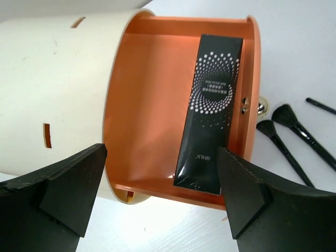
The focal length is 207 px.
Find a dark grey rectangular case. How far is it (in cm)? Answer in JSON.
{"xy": [210, 110], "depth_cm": 17.3}
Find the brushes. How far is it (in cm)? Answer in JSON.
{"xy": [303, 132], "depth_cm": 35.5}
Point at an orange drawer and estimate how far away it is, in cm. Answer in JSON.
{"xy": [153, 105], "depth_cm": 22.4}
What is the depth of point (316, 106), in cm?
36.3
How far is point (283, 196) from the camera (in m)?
0.06
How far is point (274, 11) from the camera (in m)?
0.42
